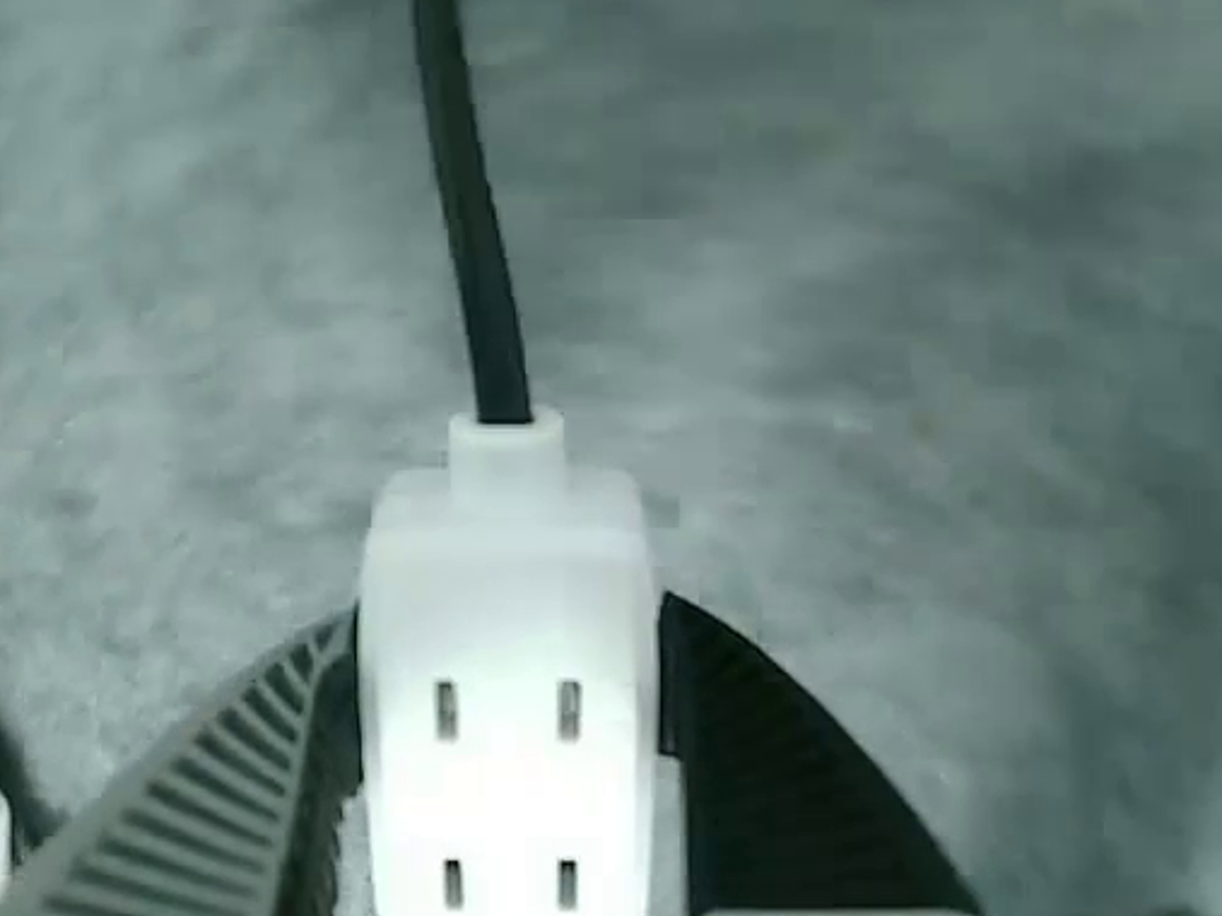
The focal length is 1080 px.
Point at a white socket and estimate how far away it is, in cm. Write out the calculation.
Pixel: (500, 572)
Edge pixels: (360, 673), (656, 673)
Size in pixels = 656 - 360 = 296 px
True size: about 3.1 cm
Depth = focal length * true size / size in pixels = 1080 * 3.1 / 296 = 11.3 cm
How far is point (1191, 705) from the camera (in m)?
0.211
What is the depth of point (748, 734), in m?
0.100
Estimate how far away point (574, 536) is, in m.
0.110
